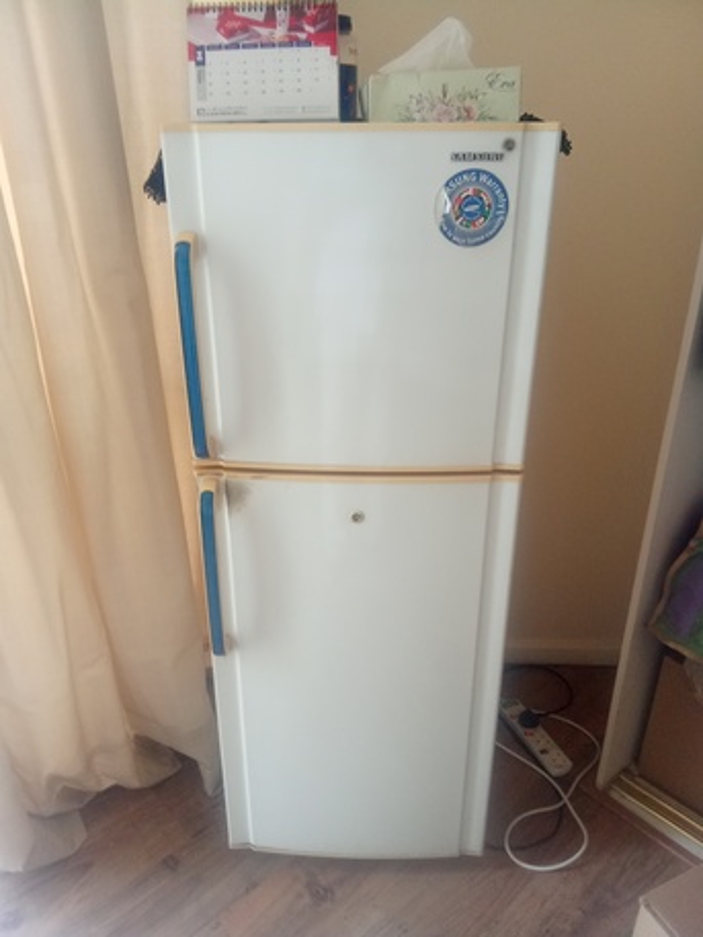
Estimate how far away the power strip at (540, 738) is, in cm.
211.8
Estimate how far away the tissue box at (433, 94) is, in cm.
118.2
